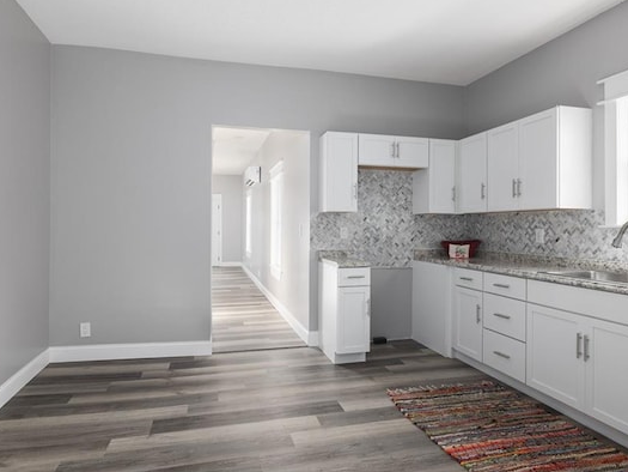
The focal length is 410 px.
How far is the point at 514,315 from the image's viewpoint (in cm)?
297

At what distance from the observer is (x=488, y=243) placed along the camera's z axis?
13.8 feet

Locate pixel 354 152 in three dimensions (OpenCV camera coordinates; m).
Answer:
(0.38, -0.79, 3.85)

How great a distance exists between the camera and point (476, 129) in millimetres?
4298

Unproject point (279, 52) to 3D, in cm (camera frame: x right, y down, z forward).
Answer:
(-31, -164, 362)

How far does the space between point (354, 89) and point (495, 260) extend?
2.17 m

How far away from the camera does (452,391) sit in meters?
3.00

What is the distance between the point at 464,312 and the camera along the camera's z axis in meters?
3.55

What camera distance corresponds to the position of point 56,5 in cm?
286

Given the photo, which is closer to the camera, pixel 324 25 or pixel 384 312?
pixel 324 25

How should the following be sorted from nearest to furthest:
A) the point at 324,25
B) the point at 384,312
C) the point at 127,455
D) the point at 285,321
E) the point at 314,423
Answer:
the point at 127,455
the point at 314,423
the point at 324,25
the point at 384,312
the point at 285,321

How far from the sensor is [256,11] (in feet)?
9.59

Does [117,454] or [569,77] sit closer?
[117,454]

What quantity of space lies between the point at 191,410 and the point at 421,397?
1561mm

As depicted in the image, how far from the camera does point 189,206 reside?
12.3 ft

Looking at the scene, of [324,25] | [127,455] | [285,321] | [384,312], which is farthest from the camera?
[285,321]

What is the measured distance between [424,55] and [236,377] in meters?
3.23

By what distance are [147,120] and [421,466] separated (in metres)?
3.38

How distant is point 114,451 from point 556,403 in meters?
2.72

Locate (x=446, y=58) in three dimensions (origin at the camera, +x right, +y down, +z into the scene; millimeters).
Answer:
(1220, -1636, 3754)

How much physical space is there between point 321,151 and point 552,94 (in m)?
2.01

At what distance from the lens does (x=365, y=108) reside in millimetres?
4181

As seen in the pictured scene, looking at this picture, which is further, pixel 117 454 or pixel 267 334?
pixel 267 334
